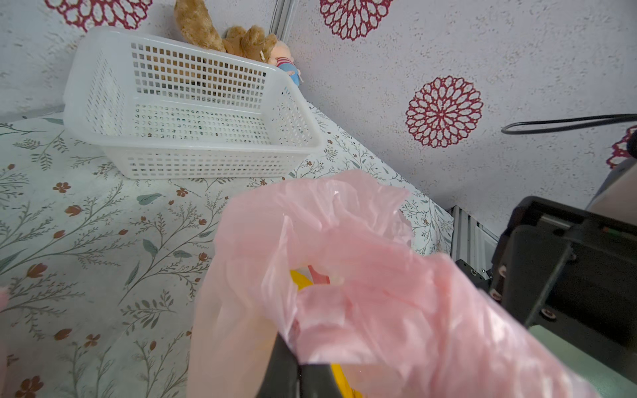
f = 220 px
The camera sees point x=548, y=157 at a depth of 50.6 cm.
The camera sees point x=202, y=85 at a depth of 46.6 cm.
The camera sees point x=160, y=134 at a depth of 40.3 cm.
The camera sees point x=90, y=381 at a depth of 20.9 cm.
